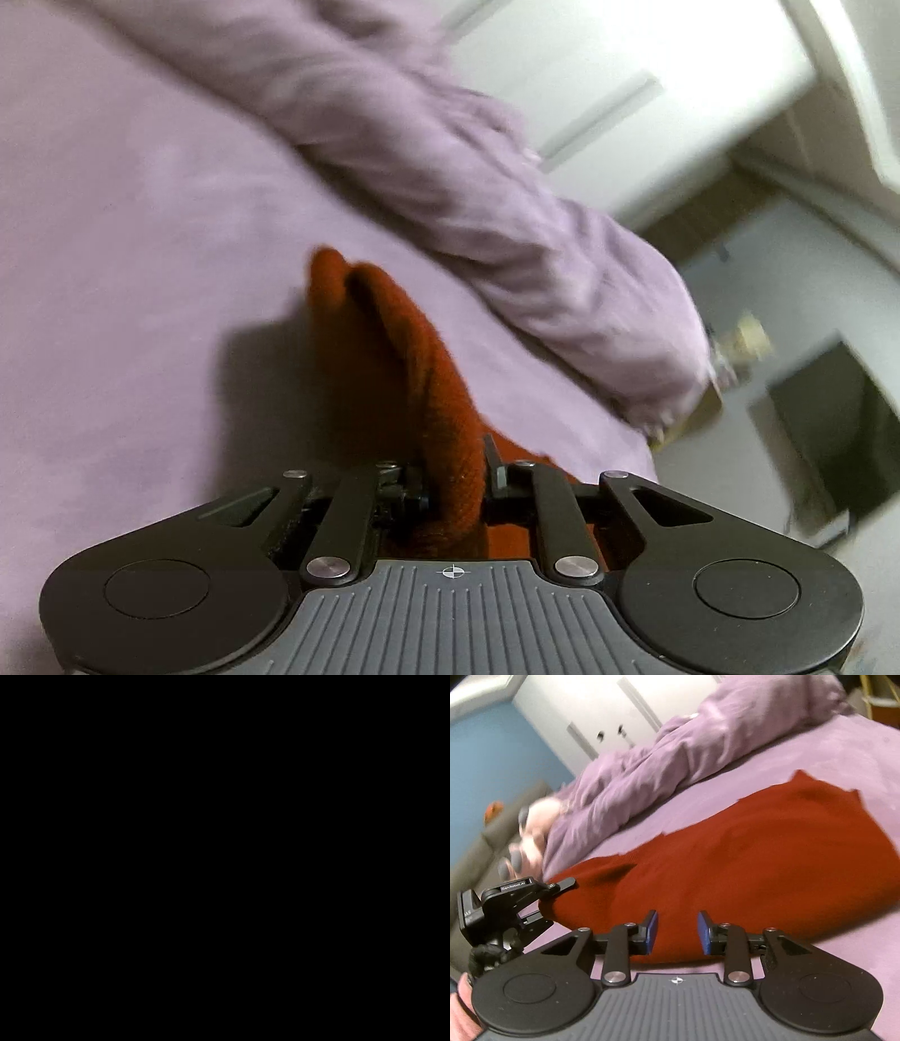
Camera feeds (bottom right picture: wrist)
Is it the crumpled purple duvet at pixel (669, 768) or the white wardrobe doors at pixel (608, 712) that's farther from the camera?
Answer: The white wardrobe doors.
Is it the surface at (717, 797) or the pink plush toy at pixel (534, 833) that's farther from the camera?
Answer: The pink plush toy at pixel (534, 833).
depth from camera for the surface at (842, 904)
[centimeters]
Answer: 12.3 cm.
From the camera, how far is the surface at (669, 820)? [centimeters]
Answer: 48.2 cm.
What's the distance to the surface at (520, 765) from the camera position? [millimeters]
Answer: 1650 mm.
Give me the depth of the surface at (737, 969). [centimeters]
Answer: 6.1 cm.
